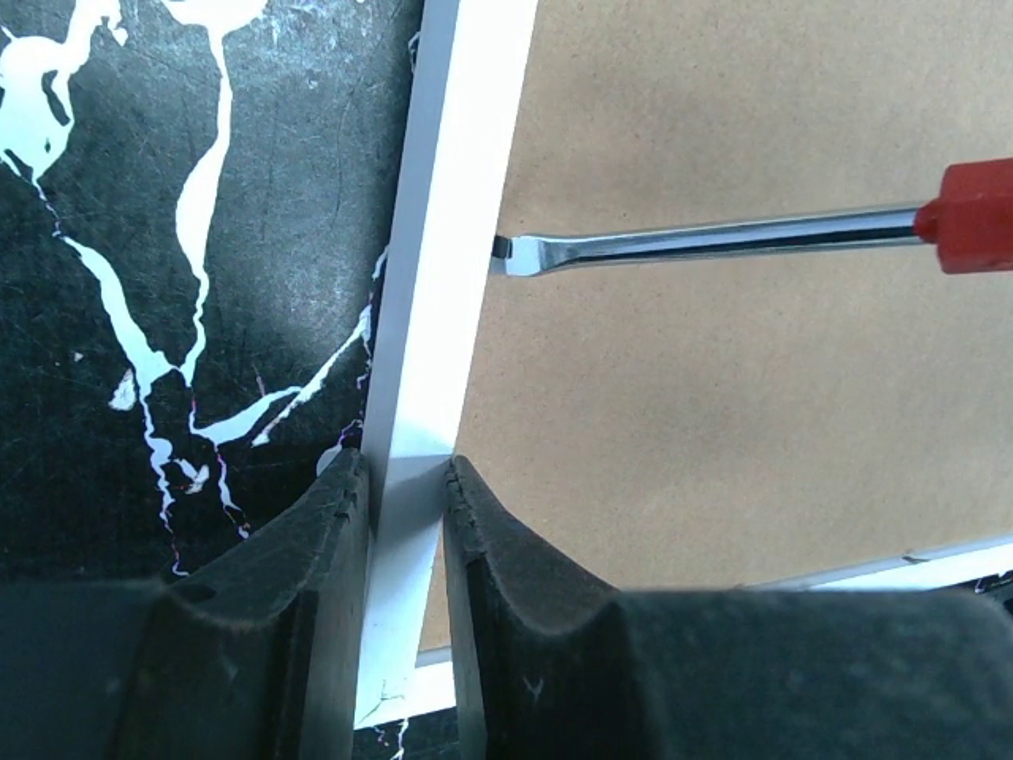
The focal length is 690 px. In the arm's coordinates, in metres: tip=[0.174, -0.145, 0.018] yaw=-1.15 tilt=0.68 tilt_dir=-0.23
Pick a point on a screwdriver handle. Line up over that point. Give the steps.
Screwdriver handle: pixel (1012, 214)
Spot straight below the gripper: (404, 467)
Gap right in the image ≈ 0.050 m
Gap up in the image ≈ 0.060 m
Image right, in the arm's axes = (cos(yaw), sin(yaw)) = (cos(-1.15), sin(-1.15)) = (0.408, -0.913)
Image up, in the arm's axes = (-sin(yaw), cos(yaw)) = (0.913, 0.408)
Move = gap right × image right + gap up × image up = 0.050 × (0.408, -0.913) + 0.060 × (0.913, 0.408) = (0.075, -0.021) m
New position = tip + move = (0.174, -0.145) + (0.075, -0.021) = (0.249, -0.166) m
Length of the move = √(0.075² + (-0.021)²) = 0.078 m
Lined up before the move (within 0.02 m)? 0.078 ≥ 0.02, so no
